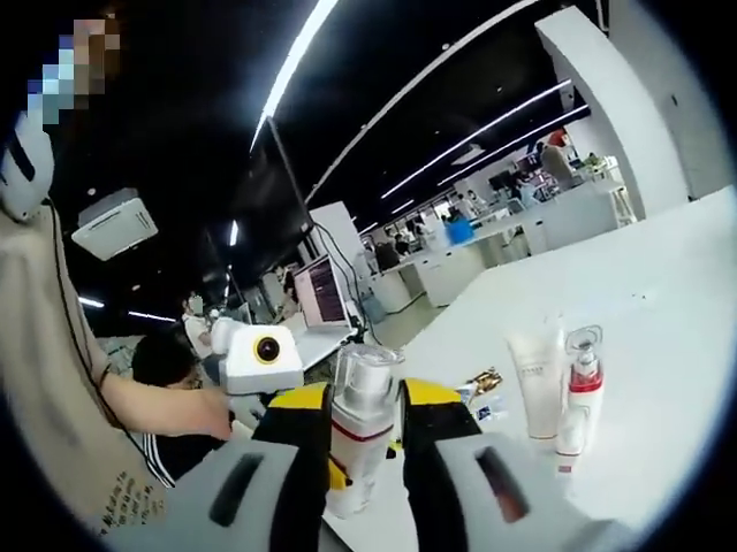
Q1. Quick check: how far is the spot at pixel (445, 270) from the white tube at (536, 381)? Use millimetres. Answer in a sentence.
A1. The real-world distance between the spot at pixel (445, 270) and the white tube at (536, 381) is approximately 2765 millimetres.

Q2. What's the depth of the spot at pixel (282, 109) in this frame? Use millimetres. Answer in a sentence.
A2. The spot at pixel (282, 109) has a depth from the camera of 1997 millimetres.

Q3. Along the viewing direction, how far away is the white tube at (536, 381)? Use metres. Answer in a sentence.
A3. The distance between the lens and the white tube at (536, 381) is 0.178 metres.

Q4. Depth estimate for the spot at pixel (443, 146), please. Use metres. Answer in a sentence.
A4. In camera coordinates, the spot at pixel (443, 146) has a depth of 4.031 metres.

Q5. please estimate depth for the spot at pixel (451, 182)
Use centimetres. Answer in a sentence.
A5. The range from the camera to the spot at pixel (451, 182) is 489.7 centimetres.

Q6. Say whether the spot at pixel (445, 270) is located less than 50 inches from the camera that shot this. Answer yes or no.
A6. No

